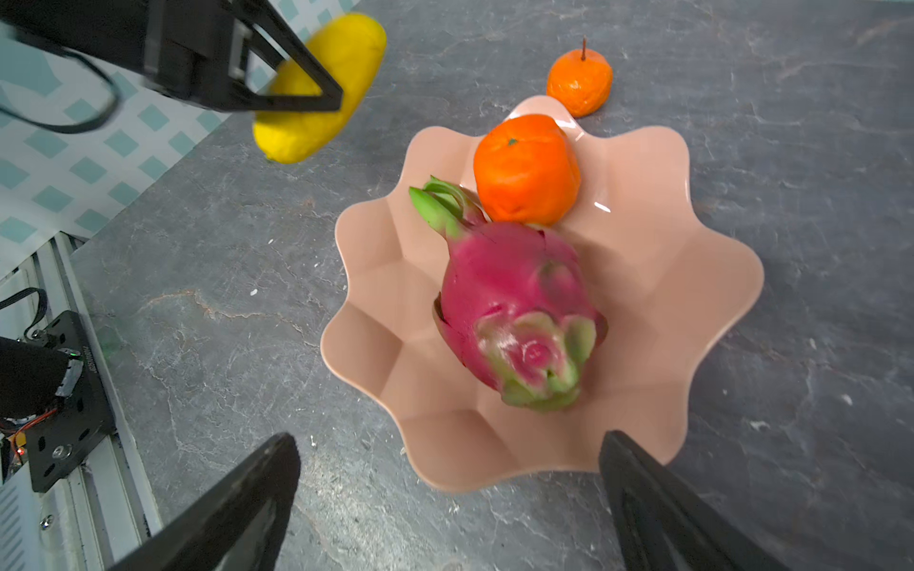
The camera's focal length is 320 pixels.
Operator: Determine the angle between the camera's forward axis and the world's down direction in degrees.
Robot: 30
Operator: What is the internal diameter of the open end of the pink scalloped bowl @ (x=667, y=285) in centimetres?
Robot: 24
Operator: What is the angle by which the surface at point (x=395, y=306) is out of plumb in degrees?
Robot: 52
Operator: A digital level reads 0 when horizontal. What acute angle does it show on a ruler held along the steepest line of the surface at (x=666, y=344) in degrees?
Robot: 41
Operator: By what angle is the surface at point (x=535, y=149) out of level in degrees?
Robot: 6
